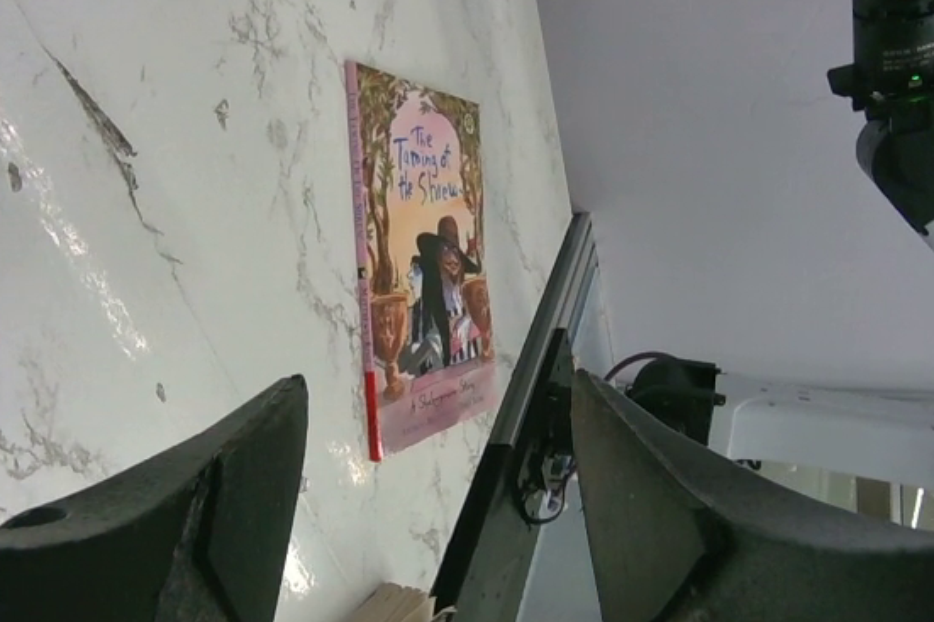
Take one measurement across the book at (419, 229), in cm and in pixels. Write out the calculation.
Real span ~ 19.7 cm
Opposite edges: (410, 81), (433, 435)
Apparent span = sqrt((433 - 410)**2 + (435 - 81)**2) = 355 px
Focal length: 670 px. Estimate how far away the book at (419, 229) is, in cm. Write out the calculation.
Depth = focal length * real span / apparent span = 670 * 19.7 / 355 = 37.2 cm
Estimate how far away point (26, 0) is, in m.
0.175
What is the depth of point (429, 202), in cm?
38.0
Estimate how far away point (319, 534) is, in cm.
29.7
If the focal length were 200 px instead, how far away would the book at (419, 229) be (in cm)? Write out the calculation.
Depth = focal length * real span / apparent span = 200 * 19.7 / 355 = 11.1 cm
